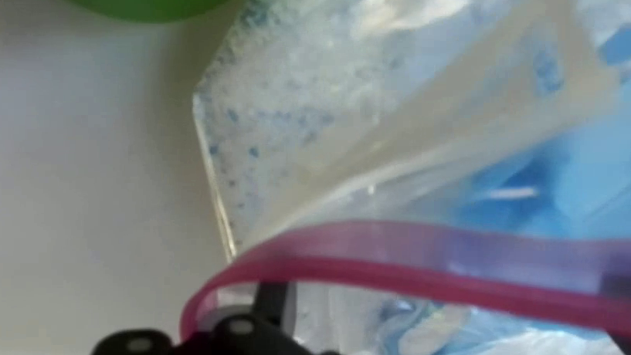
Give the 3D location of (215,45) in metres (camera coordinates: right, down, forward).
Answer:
(-0.029, -0.038, 0.167)

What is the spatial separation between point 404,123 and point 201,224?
0.069 m

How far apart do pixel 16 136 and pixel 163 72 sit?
0.137 ft

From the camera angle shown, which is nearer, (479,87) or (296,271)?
(296,271)

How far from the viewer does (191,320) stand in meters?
0.168

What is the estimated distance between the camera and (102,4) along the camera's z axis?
5.72 inches

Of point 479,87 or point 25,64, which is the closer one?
point 25,64

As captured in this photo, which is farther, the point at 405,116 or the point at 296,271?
the point at 405,116

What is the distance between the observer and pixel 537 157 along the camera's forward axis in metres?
0.178

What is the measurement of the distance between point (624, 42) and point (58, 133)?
178 millimetres

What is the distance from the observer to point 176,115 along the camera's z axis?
0.167m

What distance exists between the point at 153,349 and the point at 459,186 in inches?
4.22

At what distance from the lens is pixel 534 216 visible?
0.176 metres

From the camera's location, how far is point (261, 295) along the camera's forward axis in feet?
0.421

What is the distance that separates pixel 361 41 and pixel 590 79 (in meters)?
0.078

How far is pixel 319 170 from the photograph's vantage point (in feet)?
0.572

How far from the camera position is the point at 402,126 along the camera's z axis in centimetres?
17.5

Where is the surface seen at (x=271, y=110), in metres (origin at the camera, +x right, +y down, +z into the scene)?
(-0.013, -0.020, 0.170)

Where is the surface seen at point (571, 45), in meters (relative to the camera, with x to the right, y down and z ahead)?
(0.083, -0.043, 0.183)

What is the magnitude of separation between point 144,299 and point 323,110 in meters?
0.078

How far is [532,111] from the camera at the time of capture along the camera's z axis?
18.0cm
